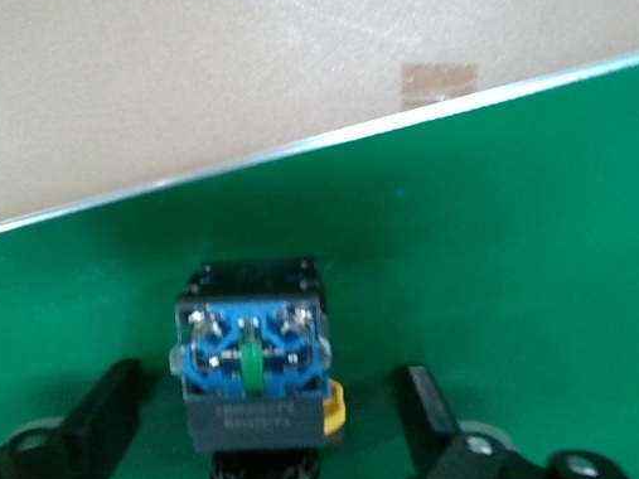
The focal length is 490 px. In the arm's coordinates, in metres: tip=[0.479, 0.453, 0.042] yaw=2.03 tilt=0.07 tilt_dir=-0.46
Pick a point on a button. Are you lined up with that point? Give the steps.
Button: pixel (250, 372)
Spot straight below the gripper: (274, 381)
Offset right in the image ≈ 0.000 m
Offset up in the image ≈ 0.029 m
Image right, in the arm's axes = (cos(yaw), sin(yaw)) = (cos(2.03), sin(2.03)) = (-0.443, 0.896)
Image up, in the arm's axes = (-sin(yaw), cos(yaw)) = (-0.896, -0.443)
Move = offset right * image right + offset up * image up = 0.000 * (-0.443, 0.896) + 0.029 * (-0.896, -0.443) = (-0.026, -0.013) m
Target = tip + move = (0.479, 0.453) + (-0.026, -0.013) = (0.453, 0.440) m
Distance to move = sqrt((-0.026)^2 + (-0.013)^2) = 0.029 m
Lined up (within 0.02 m)? 0.029 >= 0.02, so no
